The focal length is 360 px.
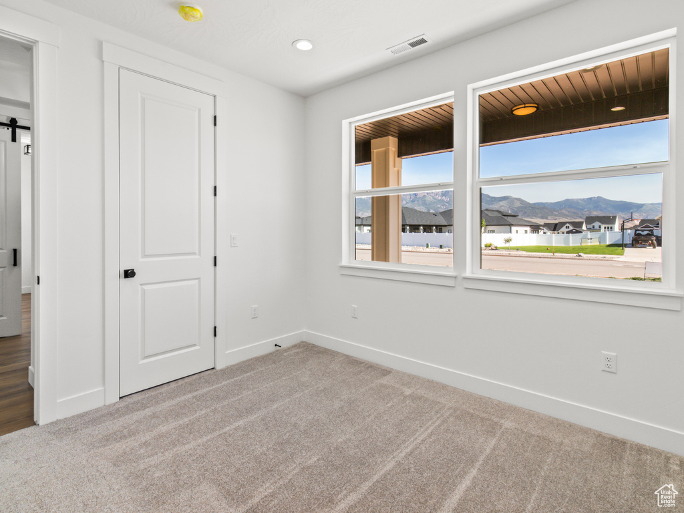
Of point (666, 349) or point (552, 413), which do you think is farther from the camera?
point (552, 413)

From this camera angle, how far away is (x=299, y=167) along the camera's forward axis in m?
3.83

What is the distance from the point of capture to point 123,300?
2594 millimetres

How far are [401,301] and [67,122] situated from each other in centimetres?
271

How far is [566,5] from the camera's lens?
7.34 ft

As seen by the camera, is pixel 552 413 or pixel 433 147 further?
pixel 433 147

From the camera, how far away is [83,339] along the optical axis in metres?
2.42

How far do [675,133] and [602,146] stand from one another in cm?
34

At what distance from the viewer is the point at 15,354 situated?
349 cm

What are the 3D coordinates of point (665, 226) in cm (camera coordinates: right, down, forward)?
(184, -17, 206)

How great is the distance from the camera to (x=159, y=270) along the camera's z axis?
2781mm

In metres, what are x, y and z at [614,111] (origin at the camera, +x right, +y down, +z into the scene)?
(1.67, -0.89, 2.23)

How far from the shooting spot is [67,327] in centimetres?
234

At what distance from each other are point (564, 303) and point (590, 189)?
75 centimetres

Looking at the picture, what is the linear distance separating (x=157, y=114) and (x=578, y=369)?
3.40 meters

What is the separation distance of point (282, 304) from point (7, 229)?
10.3ft

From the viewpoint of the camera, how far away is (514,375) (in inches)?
99.8

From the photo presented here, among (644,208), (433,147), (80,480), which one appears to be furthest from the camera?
(433,147)

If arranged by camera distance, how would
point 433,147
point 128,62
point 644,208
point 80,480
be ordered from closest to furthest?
point 80,480, point 644,208, point 128,62, point 433,147

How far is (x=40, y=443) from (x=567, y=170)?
11.7 feet

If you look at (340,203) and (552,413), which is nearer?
(552,413)

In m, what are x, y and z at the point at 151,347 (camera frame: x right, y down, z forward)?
(-1.44, 0.69, 2.75)

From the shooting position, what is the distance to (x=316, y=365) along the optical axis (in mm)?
3264
